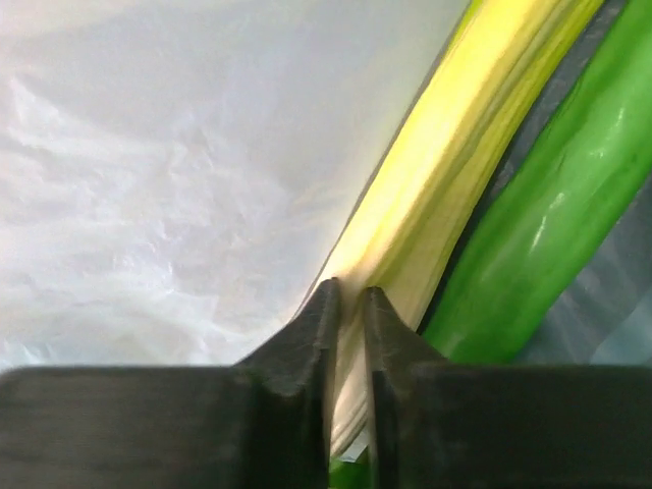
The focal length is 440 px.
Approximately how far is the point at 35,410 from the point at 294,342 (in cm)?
6.3

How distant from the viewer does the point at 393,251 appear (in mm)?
143

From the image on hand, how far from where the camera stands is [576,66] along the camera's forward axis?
140 mm

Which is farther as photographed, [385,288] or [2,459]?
[385,288]

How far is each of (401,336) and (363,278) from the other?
0.159 ft

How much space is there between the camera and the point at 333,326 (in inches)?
4.44

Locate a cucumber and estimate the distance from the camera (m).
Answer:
(591, 163), 0.125 m

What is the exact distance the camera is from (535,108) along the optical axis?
14.6 cm

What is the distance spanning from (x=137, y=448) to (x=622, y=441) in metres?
0.034

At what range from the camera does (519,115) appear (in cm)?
14.2

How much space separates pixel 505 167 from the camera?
0.151m

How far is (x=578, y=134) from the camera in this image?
0.417 ft

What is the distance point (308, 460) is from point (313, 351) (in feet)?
0.077

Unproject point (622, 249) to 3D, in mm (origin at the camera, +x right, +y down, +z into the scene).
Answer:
(104, 2, 144)

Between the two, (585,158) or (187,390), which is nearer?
(187,390)

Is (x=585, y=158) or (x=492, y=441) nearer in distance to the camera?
(x=492, y=441)

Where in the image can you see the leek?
[457,173]

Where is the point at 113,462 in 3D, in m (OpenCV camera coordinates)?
(-0.015, 0.015, 0.031)

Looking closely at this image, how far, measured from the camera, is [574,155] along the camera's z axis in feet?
0.417
